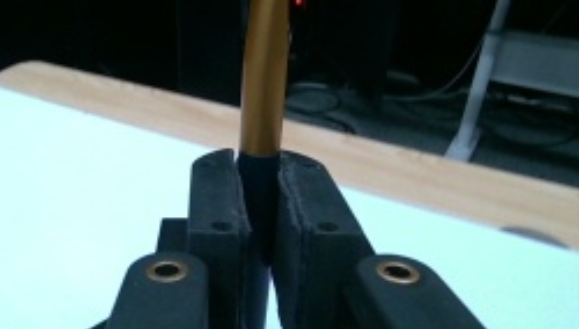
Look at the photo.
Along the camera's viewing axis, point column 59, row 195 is 32.2 centimeters out.
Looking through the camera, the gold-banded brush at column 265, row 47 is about 9.4 centimeters away.
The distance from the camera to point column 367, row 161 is 40.2 centimeters.
